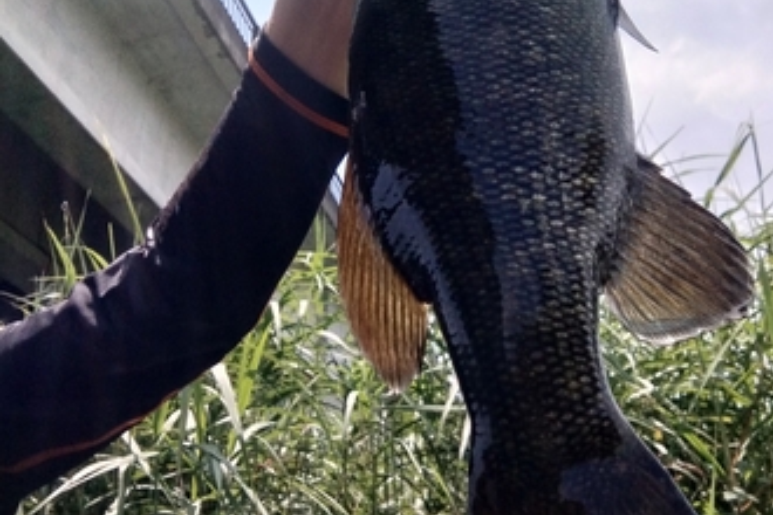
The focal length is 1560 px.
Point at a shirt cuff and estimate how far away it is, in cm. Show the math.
Pixel: (298, 87)
Edges: (251, 47), (347, 132)
Apparent size = √((347 − 251)² + (132 − 47)²) = 128 px
True size ≈ 7.5 cm
Distance from the camera = focal length × true size / apparent size = 1560 × 7.5 / 128 = 91.4 cm
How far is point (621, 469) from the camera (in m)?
0.704
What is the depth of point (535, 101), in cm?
77.5
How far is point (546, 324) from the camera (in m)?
0.746
